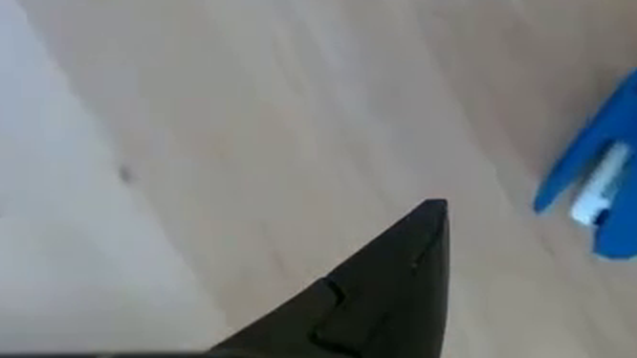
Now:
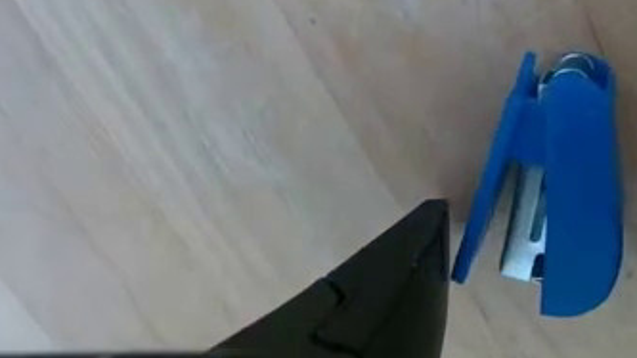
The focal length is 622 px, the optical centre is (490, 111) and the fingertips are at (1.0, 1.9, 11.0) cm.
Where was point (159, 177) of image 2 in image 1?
[297, 125]
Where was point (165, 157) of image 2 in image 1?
[301, 112]
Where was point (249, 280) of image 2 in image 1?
[360, 213]
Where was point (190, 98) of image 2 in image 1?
[329, 66]
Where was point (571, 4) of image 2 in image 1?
out of view
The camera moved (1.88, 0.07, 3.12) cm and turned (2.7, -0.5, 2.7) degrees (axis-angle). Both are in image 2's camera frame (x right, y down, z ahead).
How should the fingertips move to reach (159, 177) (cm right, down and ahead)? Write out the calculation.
In image 1: (297, 125)
Lens distortion: small
With the camera's turn undone = (297, 125) rotated by (-2.7, 0.5, -2.7) degrees = (304, 163)
Parallax in x = 304 − 159 = 145 px
Pixels from centre = 304 − 490 = -186 px
Depth = (focal length × move right − pixels from centre × move ahead) / parallax = (622 × 1.88 − (-186) × 3.12) / 145 = (1169.36 − (-580.32)) / 145 = 1749.68 / 145 = 12.1 cm
Right of the camera = (x − centre x) × depth / focal length = (159 − 490) × 12.1 / 622 = -6.4 cm
Down from the camera = (y − centre y) × depth / focal length = (177 − 111) × 12.1 / 622 = 1.3 cm
From the fingertips = (right, down, depth) − fingertips = (-6.4, 1.3, 12.1) − (1.0, 1.9, 11.0) = (-7.4, -0.6, 1.1) cm
If I closed now, would that point be between the fingertips? no
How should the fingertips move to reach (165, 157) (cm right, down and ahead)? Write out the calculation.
In image 1: (301, 112)
Lens distortion: small
With the camera's turn undone = (301, 112) rotated by (-2.7, 0.5, -2.7) degrees = (308, 150)
Parallax in x = 308 − 165 = 143 px
Pixels from centre = 308 − 490 = -182 px
Depth = (focal length × move right − pixels from centre × move ahead) / parallax = (622 × 1.88 − (-182) × 3.12) / 143 = (1169.36 − (-567.84)) / 143 = 1737.2 / 143 = 12.1 cm
Right of the camera = (x − centre x) × depth / focal length = (165 − 490) × 12.1 / 622 = -6.3 cm
Down from the camera = (y − centre y) × depth / focal length = (157 − 111) × 12.1 / 622 = 0.9 cm
From the fingertips = (right, down, depth) − fingertips = (-6.3, 0.9, 12.1) − (1.0, 1.9, 11.0) = (-7.3, -1.0, 1.1) cm
If I closed now, would that point be between the fingertips? no
